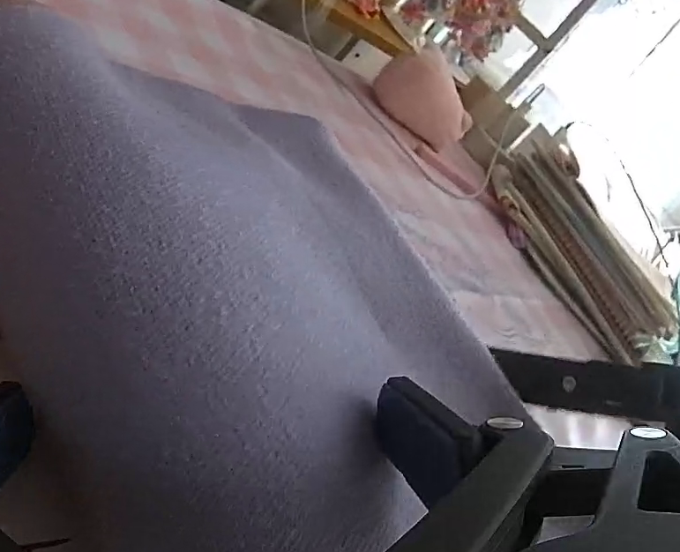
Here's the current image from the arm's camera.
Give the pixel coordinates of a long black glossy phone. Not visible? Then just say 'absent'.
absent

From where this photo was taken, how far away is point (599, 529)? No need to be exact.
Approx. 7 cm.

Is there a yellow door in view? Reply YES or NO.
NO.

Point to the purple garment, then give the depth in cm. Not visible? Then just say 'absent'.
(188, 258), 14 cm

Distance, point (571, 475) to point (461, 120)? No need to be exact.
Approx. 58 cm.

